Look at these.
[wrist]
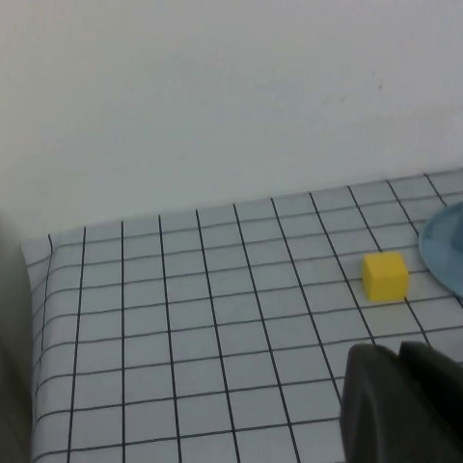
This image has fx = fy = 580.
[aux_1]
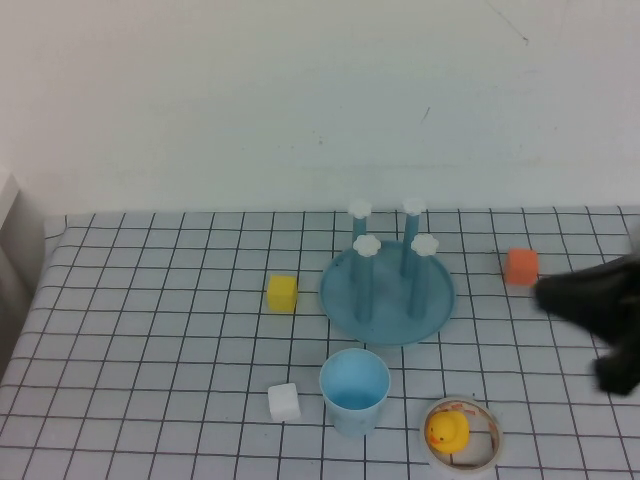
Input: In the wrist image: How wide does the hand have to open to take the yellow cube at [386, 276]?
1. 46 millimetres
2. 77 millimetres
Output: 1
